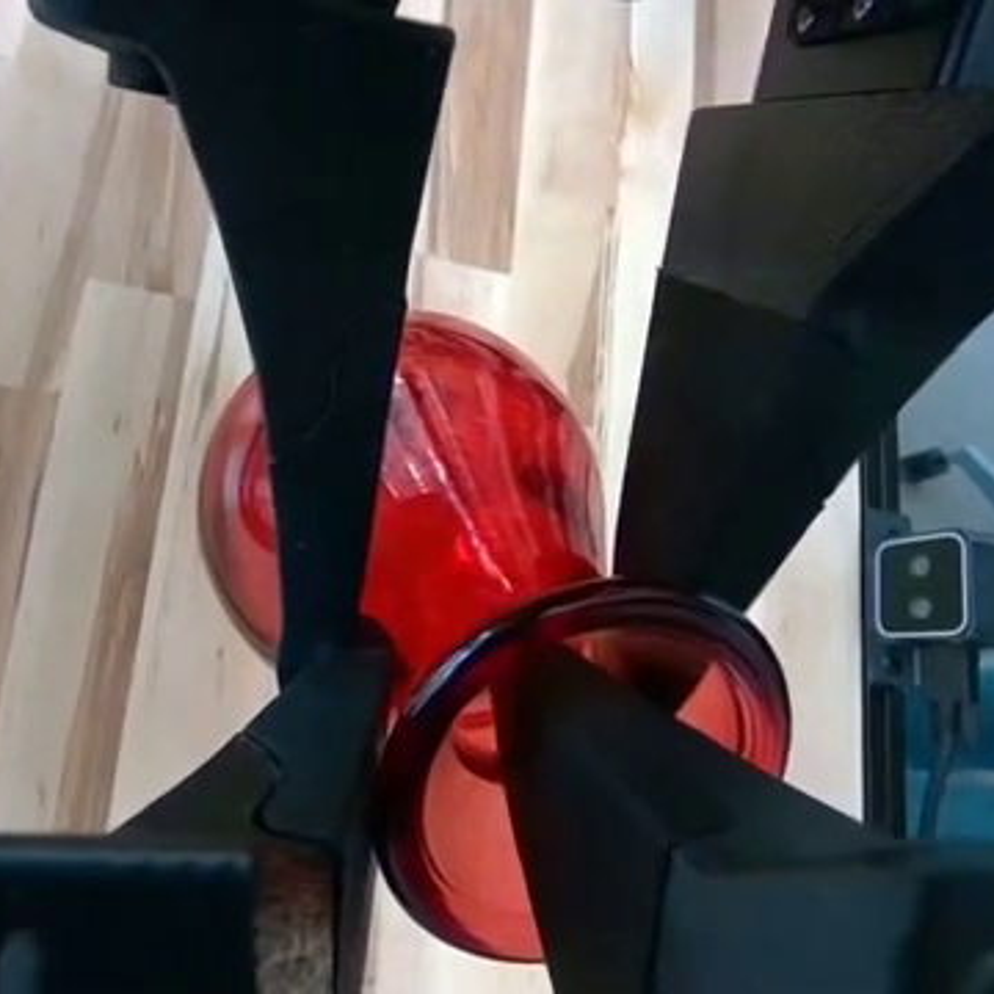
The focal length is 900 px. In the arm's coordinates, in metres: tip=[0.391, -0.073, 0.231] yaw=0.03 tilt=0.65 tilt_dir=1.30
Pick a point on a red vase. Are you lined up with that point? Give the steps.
Red vase: pixel (490, 501)
Spot straight below the gripper: (259, 724)
Gap right in the picture ≈ 0.006 m
Gap up in the picture ≈ 0.021 m
Picture right, in the arm's axes = (cos(yaw), sin(yaw)) = (cos(0.03), sin(0.03)) = (1.000, 0.030)
Picture up, in the arm's axes = (-sin(yaw), cos(yaw)) = (-0.030, 1.000)
Move = gap right * picture right + gap up * picture up = 0.006 * (1.000, 0.030) + 0.021 * (-0.030, 1.000) = (0.005, 0.021) m
New position = tip + move = (0.391, -0.073) + (0.005, 0.021) = (0.396, -0.052) m
Distance to move = sqrt(0.005^2 + 0.021^2) = 0.022 m
Lined up (within 0.02 m)? 0.022 >= 0.02, so no
